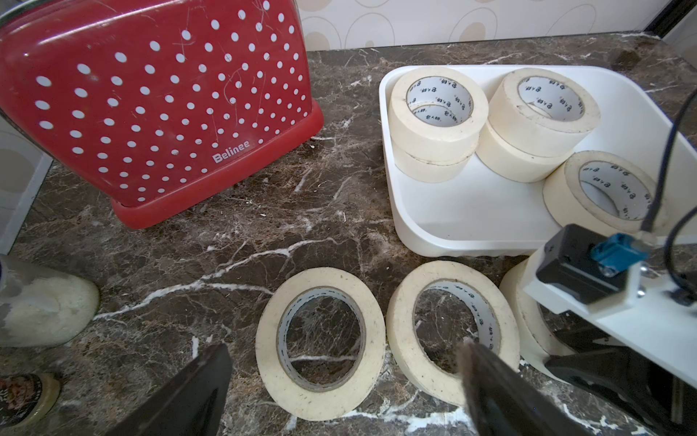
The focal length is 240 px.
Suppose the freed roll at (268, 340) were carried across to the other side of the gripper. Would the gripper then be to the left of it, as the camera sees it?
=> Yes
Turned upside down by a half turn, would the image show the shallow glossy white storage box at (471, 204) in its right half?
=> No
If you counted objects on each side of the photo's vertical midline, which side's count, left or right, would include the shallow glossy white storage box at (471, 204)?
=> Right
